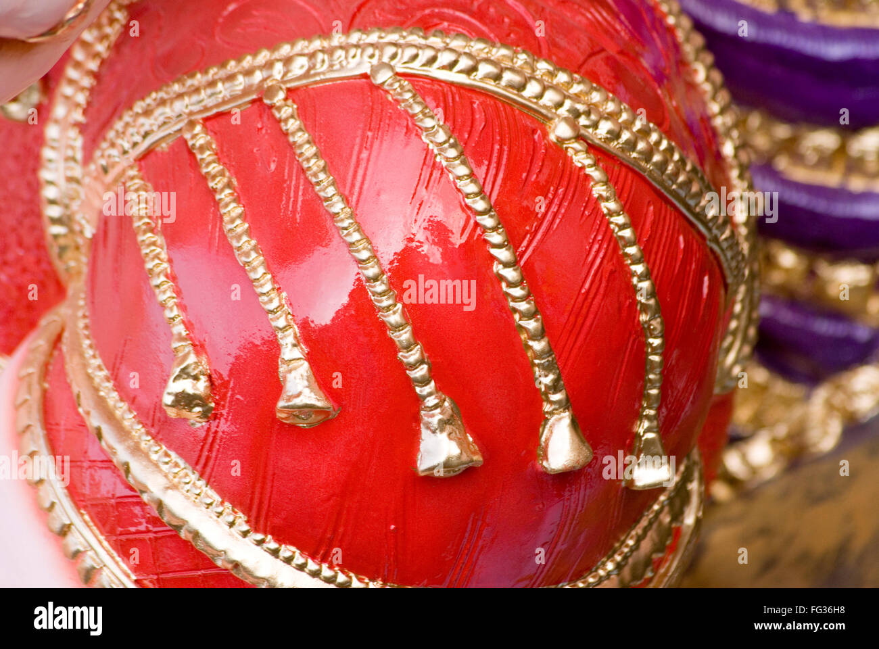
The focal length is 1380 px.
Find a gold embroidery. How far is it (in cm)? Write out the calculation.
Position in the image: (507, 274)
Endpoints: (384, 63), (581, 468)
Apparent span = sqrt((581 - 384)**2 + (468 - 63)**2) = 450 px
Physical span ~ 12.0 cm
Distance = focal length * physical span / apparent span = 1380 * 12.0 / 450 = 36.8 cm
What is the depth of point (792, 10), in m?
0.53
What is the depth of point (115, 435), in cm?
38.4
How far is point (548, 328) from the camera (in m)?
0.37
